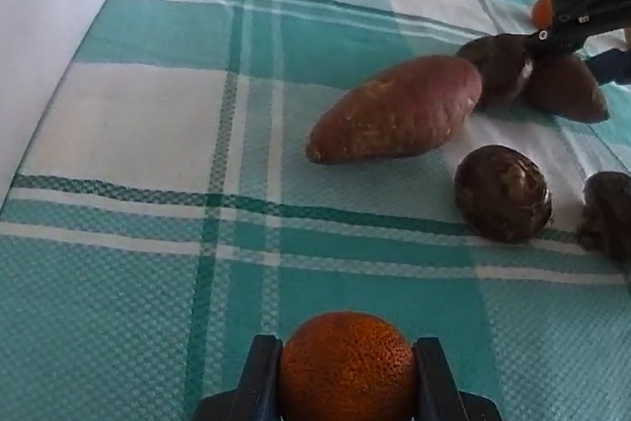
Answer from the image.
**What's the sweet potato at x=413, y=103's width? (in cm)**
3.6 cm.

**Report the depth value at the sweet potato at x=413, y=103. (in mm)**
208 mm.

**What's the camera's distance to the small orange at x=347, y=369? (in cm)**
10.2 cm.

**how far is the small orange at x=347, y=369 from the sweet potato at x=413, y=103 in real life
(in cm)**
13.3 cm.

